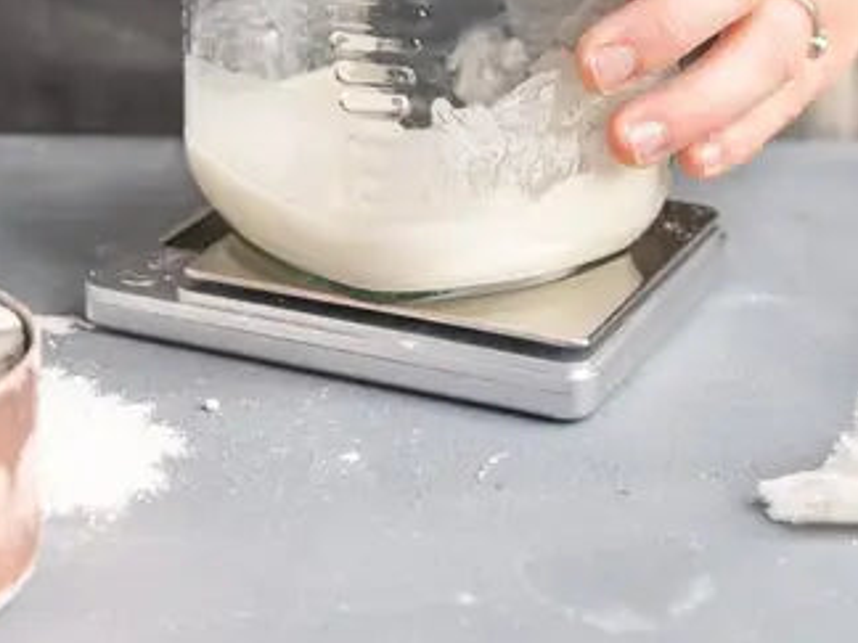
The overall length of the scale platform works out to 138 mm.
The scale platform appears at a camera distance of 967 mm.
